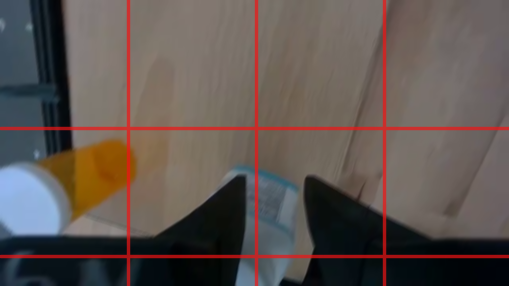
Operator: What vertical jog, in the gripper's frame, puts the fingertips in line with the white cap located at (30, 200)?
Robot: Down: 0.6 inches.
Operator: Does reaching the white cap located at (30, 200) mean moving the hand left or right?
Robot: Left.
